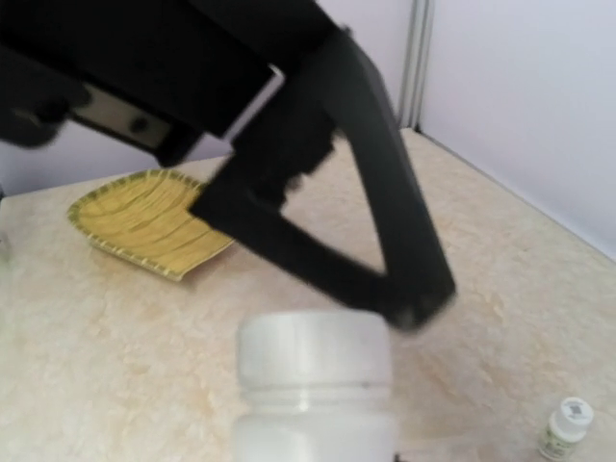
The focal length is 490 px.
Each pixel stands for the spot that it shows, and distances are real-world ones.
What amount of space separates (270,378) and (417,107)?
0.92 m

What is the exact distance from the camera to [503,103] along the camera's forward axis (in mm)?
736

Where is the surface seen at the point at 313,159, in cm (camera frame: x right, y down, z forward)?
(0.3, -2.0, 13.6)

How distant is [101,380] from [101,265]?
169 millimetres

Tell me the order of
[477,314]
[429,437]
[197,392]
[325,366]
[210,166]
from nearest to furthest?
[325,366] < [429,437] < [197,392] < [477,314] < [210,166]

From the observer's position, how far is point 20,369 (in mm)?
396

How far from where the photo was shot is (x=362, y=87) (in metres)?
0.12

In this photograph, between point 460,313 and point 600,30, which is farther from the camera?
point 600,30

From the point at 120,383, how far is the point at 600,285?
0.53m

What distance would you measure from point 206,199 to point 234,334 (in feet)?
1.08

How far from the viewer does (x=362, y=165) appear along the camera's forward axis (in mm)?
111

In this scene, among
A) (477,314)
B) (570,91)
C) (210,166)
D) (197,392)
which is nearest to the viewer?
(197,392)

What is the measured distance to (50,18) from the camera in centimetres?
9.0

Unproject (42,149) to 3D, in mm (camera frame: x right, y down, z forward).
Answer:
(-390, -123, 680)

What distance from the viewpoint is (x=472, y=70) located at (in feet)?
2.56

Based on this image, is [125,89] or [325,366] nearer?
[325,366]

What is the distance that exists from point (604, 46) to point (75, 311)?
2.295ft

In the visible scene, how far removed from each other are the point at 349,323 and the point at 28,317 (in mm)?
470

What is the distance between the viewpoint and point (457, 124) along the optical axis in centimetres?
84.4

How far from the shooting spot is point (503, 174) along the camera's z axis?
76.9 centimetres

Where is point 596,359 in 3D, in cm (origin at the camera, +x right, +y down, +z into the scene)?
(28.5, 12.5, 42.8)

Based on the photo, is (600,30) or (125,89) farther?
(600,30)

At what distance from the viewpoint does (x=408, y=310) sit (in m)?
0.10
